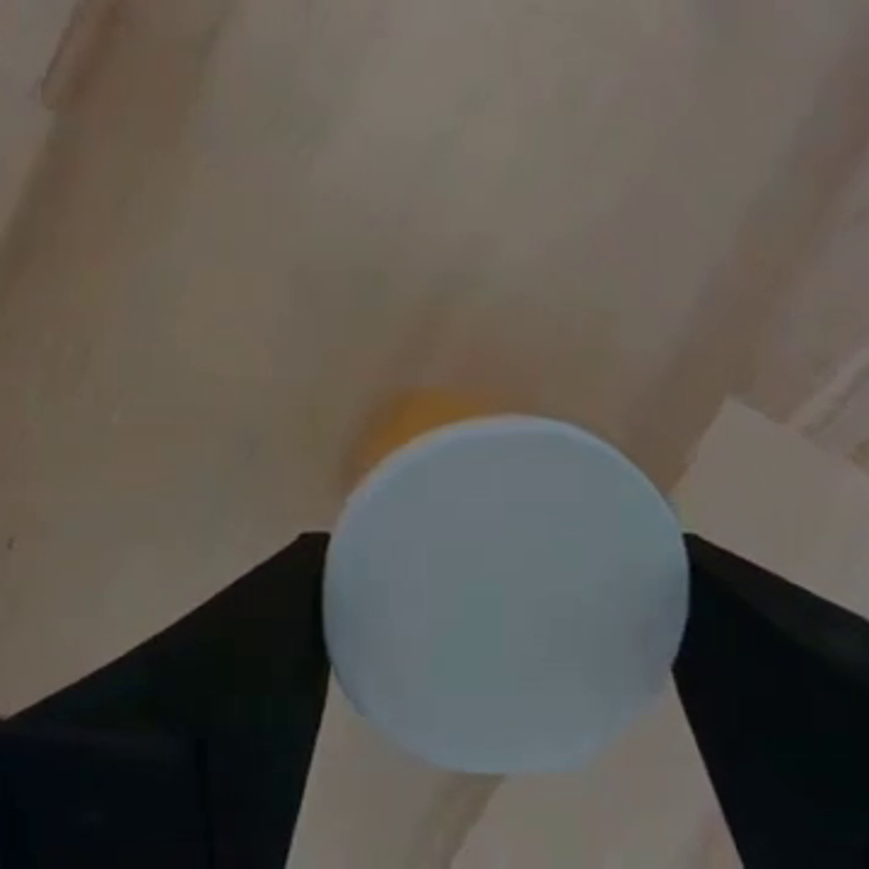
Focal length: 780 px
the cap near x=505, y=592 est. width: 4.3 centimeters
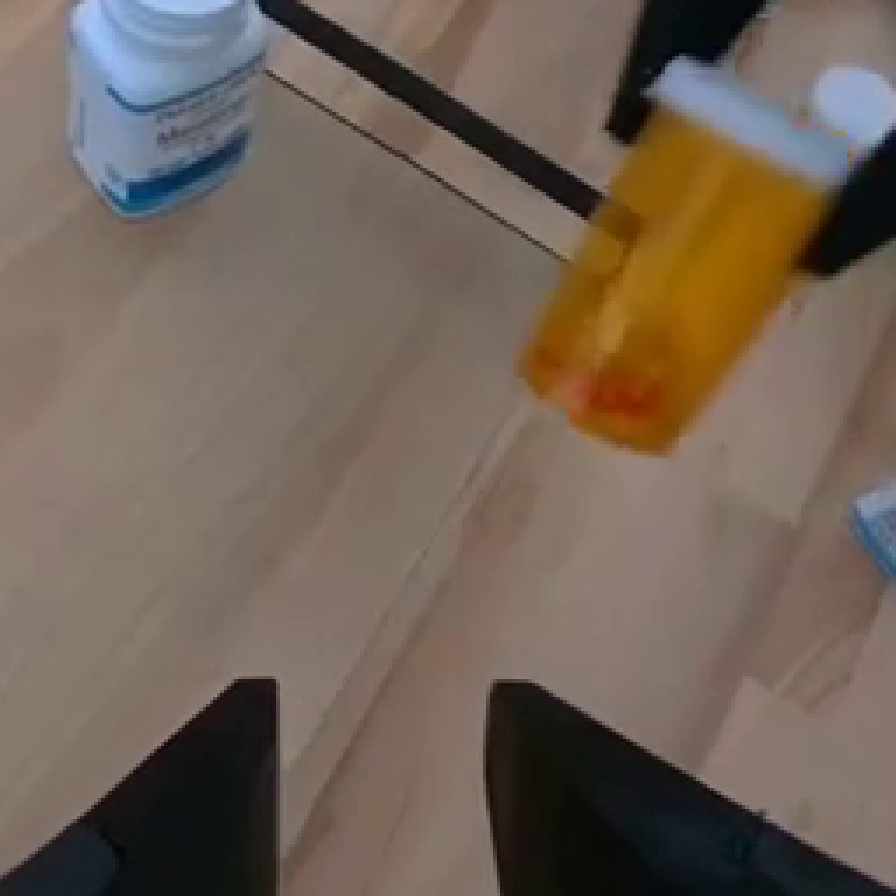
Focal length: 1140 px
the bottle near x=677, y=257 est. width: 3.8 centimeters
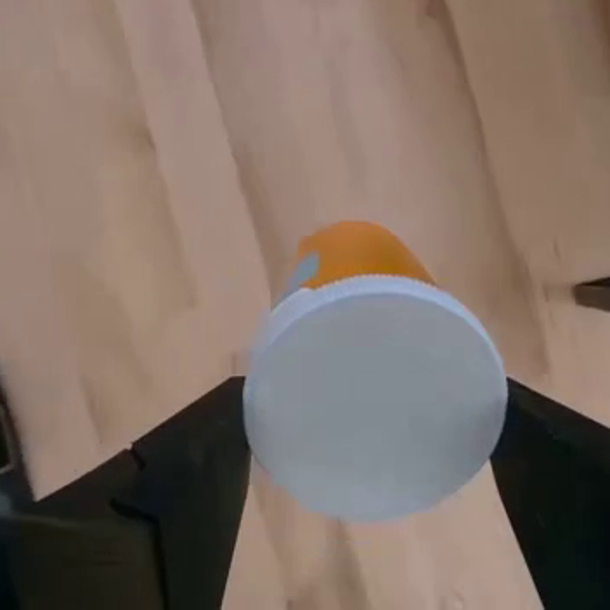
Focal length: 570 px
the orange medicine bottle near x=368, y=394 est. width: 4.5 centimeters
